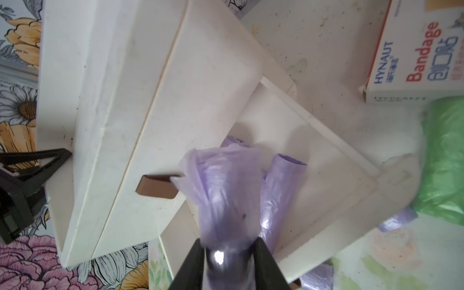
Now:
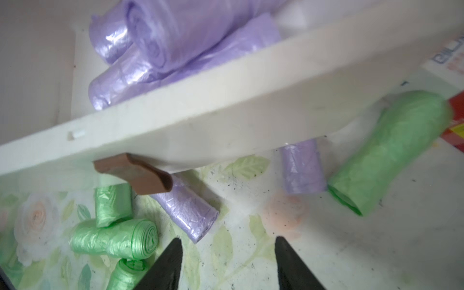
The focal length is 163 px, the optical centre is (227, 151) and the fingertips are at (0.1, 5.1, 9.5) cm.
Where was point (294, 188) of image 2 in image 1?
[389, 224]
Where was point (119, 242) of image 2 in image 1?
out of view
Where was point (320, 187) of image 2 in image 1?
[411, 215]
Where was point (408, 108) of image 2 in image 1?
[442, 119]
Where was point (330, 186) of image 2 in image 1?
[419, 210]
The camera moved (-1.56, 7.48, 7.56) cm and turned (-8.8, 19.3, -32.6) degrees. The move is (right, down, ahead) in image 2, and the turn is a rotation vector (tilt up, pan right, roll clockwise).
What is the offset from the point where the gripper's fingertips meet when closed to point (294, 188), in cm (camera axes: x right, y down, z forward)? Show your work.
Same point in image 1: (389, 224)
Lens distortion: small
With the camera's turn undone = (389, 224) rotated by (8.8, -19.3, 32.6) degrees = (260, 230)
Parallax in y = 230 - 188 = 42 px
Pixels from centre = 230 - 151 = 79 px
Depth = (focal length * move down - pixels from centre * move ahead) / parallax = (163 * 7.48 - 79 * 7.56) / 42 = (1219.24 - 597.24) / 42 = 622 / 42 = 14.8 cm
Right of the camera: about 6.1 cm
Down from the camera: about 3.2 cm
From the fingertips = (right, down, depth) - fingertips = (6.1, 3.2, 14.8) - (0.1, 5.1, 9.5) = (6.0, -1.9, 5.3) cm
Between the fingers? no
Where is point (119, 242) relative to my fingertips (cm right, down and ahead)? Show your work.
Same point in image 1: out of view, so can't triangulate
Depth: about 18.3 cm
Right of the camera: about -12.3 cm
Down from the camera: about 9.5 cm
From the fingertips = (right, down, depth) - fingertips = (-12.3, 9.5, 18.3) - (0.1, 5.1, 9.5) = (-12.4, 4.4, 8.8) cm
Between the fingers? no
